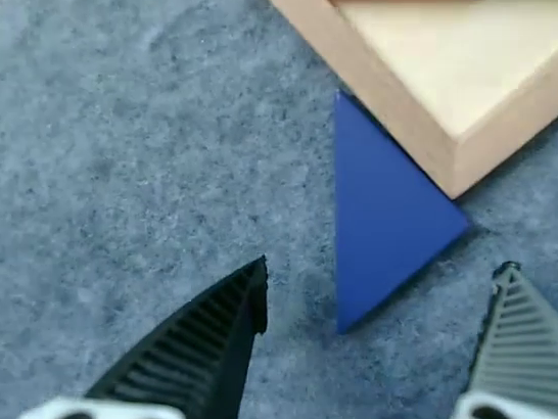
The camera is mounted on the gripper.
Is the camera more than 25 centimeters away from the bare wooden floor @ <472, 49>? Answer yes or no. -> No
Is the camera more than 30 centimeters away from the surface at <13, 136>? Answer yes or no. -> No
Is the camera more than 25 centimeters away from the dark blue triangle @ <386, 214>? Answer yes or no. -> No
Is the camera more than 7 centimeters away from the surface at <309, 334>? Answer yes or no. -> Yes
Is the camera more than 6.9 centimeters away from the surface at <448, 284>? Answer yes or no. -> Yes
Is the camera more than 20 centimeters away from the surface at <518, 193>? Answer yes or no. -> No
